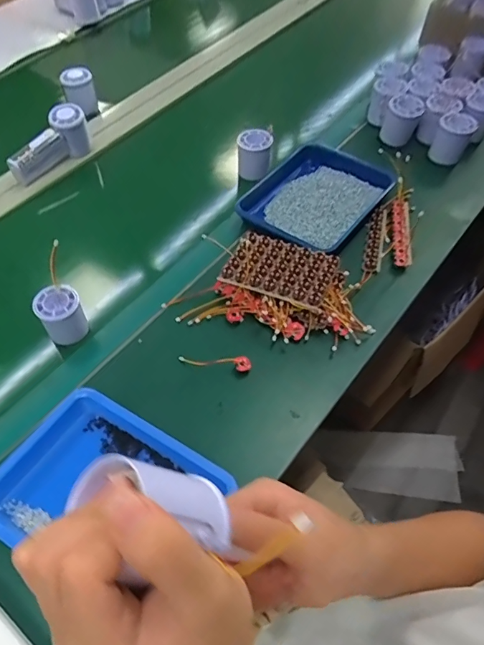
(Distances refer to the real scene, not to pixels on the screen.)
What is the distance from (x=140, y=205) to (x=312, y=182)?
155.8cm

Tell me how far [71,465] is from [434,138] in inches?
30.17

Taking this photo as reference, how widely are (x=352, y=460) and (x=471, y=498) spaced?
12.83 inches

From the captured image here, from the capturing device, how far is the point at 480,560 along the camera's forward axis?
0.32 m

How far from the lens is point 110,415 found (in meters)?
0.46

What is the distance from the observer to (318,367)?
1.790ft

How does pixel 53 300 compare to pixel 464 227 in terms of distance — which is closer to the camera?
pixel 53 300

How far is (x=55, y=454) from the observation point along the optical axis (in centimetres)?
44.3

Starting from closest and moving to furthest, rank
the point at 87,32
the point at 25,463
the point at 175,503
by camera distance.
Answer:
the point at 175,503
the point at 25,463
the point at 87,32

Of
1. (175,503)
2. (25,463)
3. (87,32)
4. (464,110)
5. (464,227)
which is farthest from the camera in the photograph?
(87,32)

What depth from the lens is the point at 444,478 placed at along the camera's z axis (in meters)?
1.22

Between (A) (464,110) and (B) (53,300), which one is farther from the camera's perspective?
(A) (464,110)

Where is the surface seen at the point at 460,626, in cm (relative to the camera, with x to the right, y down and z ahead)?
(12.4, 17.3, 22.5)

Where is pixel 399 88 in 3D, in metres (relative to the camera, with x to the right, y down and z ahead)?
(0.260, -0.377, 0.869)

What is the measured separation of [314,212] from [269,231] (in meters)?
0.10

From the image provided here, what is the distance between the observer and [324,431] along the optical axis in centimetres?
125.8

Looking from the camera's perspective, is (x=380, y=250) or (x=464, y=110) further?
(x=464, y=110)

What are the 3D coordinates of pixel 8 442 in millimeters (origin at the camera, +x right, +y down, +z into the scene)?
(-288, 148, 496)

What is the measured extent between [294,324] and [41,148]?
538 mm

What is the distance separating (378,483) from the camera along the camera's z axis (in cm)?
121.2

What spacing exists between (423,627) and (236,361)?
331 millimetres

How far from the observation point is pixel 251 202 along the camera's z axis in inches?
31.09

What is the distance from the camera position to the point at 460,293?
129.2 centimetres
